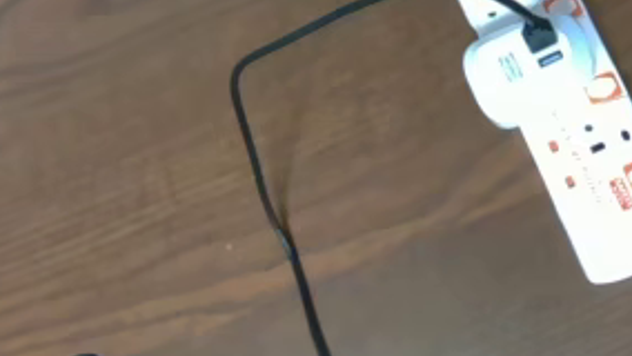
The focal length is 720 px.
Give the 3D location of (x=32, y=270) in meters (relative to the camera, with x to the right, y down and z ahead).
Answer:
(-0.186, 0.060, 0.532)

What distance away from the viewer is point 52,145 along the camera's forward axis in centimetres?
54.0

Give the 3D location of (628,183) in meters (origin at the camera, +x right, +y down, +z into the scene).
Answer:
(0.170, 0.004, 0.373)

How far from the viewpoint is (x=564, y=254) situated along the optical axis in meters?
0.409

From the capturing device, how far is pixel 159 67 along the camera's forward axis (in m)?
0.519

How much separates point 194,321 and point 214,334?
0.64 inches

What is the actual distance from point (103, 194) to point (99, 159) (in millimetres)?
25

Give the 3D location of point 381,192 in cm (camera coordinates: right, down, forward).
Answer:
(4.2, 0.9, 45.3)

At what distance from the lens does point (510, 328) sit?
416mm

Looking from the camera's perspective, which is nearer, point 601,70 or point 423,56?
point 601,70

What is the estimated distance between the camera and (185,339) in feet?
1.598

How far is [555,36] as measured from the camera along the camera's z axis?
36.4 cm

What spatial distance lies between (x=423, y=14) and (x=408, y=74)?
1.61 inches

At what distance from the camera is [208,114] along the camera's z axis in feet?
1.646

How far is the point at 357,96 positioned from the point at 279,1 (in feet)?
0.291

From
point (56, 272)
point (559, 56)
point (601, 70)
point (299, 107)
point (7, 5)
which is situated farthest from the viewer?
point (7, 5)

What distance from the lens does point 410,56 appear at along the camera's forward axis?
457 mm

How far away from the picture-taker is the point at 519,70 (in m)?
0.373

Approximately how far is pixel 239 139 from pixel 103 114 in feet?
0.338

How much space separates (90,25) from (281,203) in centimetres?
19.7

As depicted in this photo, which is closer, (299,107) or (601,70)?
(601,70)

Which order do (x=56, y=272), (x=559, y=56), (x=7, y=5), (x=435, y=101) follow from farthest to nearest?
1. (x=7, y=5)
2. (x=56, y=272)
3. (x=435, y=101)
4. (x=559, y=56)

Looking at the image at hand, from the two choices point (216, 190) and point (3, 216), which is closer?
point (216, 190)
